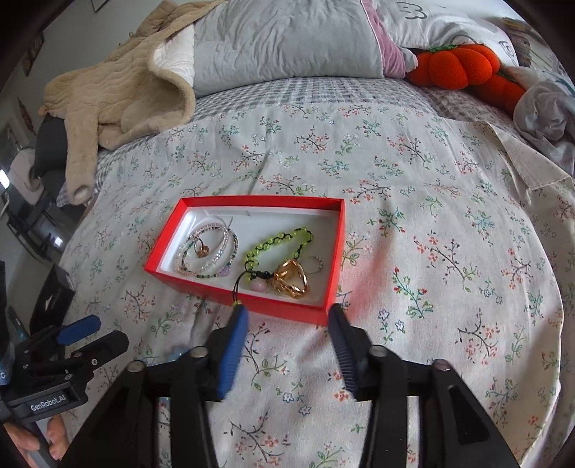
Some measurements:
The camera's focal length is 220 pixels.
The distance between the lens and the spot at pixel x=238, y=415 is 14.9 cm.
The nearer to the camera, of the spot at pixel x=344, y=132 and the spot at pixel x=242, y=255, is the spot at pixel x=242, y=255.
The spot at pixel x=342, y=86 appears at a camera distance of 41.5 cm.
